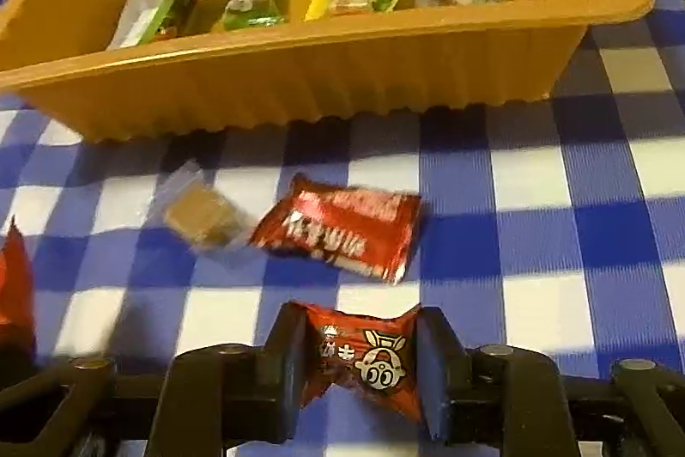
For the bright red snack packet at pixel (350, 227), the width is 27 mm.
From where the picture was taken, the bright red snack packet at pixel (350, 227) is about 218 mm away.
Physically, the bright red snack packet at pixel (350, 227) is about 50 mm in length.
